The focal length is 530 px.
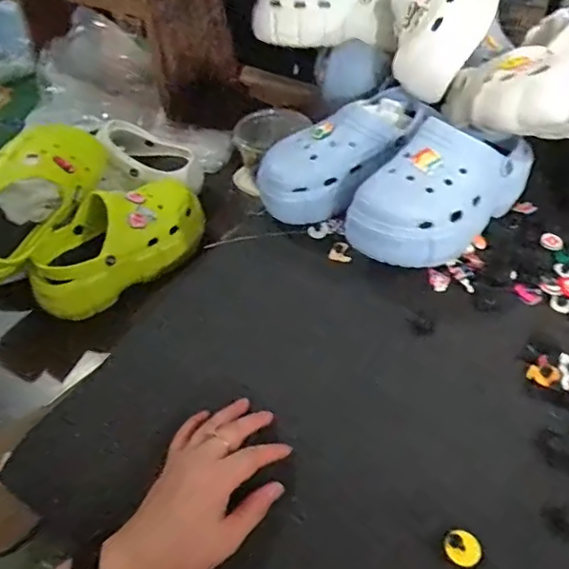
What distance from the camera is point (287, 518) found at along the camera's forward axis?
419 mm

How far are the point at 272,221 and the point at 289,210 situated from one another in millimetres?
29

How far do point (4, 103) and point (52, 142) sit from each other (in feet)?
1.46

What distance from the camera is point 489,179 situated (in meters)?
0.57

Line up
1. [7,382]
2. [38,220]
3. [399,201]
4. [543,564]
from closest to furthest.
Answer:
[543,564] < [399,201] < [7,382] < [38,220]

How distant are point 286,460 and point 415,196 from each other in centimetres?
29.1

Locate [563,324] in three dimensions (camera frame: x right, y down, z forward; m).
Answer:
(0.282, 0.041, 0.537)

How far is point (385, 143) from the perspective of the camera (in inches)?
24.84

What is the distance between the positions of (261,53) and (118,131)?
44.5 centimetres

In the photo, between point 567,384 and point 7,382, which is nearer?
point 567,384

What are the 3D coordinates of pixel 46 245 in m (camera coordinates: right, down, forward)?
(-0.305, -0.049, 0.680)

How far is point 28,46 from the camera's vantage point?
101.2 centimetres

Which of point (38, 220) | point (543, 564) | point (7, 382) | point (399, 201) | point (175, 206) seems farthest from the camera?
point (175, 206)

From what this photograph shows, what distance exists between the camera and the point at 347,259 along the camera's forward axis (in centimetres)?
61.7

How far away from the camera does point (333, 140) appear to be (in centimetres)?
62.5

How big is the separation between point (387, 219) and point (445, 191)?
0.07 metres

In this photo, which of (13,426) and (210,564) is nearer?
(210,564)

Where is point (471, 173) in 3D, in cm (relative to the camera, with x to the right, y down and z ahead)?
(19.8, -11.7, 56.3)

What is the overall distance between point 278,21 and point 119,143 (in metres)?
0.31

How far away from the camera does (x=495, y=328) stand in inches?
21.33

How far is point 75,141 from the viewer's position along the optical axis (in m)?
0.72

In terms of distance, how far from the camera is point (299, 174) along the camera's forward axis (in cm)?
62.5
